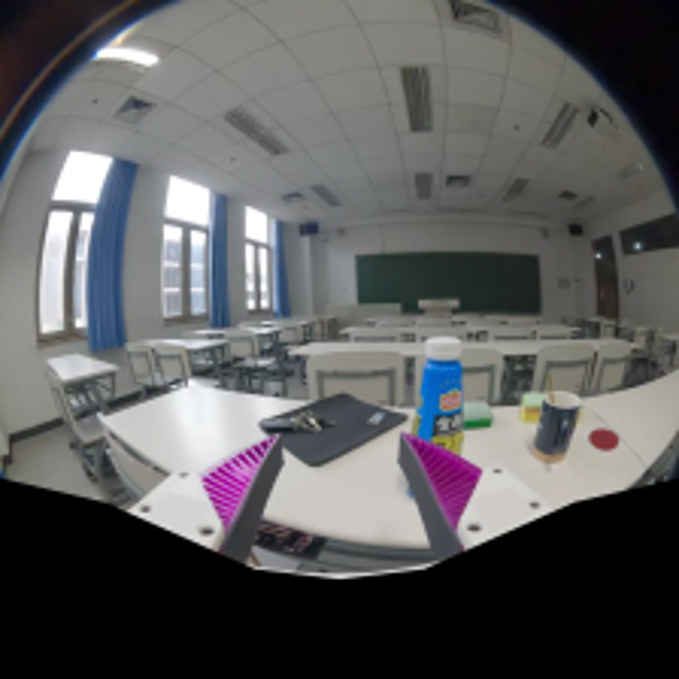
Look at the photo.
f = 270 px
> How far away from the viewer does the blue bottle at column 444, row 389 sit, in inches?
10.7
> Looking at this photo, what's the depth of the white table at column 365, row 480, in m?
0.357
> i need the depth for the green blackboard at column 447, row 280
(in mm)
5574
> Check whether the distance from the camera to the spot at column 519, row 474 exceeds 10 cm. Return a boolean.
True
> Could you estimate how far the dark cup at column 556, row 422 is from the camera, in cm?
28.1
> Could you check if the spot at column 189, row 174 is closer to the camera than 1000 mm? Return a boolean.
False
